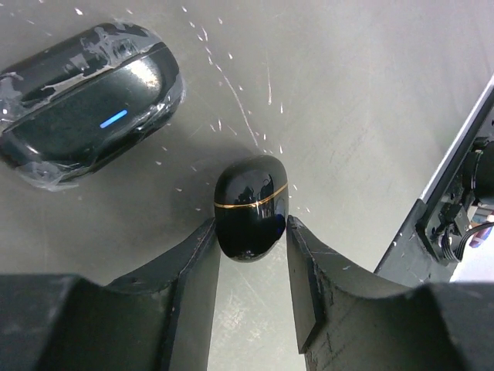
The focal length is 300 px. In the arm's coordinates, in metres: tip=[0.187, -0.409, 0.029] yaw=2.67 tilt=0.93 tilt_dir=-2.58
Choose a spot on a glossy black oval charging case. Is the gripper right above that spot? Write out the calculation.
Glossy black oval charging case: at (248, 202)
Where the gripper would land: (252, 224)
Gap right in the picture ≈ -0.017 m
Gap up in the picture ≈ 0.015 m
Picture right, in the arm's axes = (cos(yaw), sin(yaw)) = (cos(2.67), sin(2.67)) = (-0.891, 0.454)
Picture up, in the arm's axes = (-sin(yaw), cos(yaw)) = (-0.454, -0.891)
Move = gap right * picture right + gap up * picture up = -0.017 * (-0.891, 0.454) + 0.015 * (-0.454, -0.891) = (0.008, -0.021) m
Goal = tip + move = (0.187, -0.409) + (0.008, -0.021) = (0.195, -0.430) m
Length of the move = sqrt(0.008^2 + (-0.021)^2) = 0.022 m
Lined up (within 0.02 m)? 0.022 >= 0.02, so no
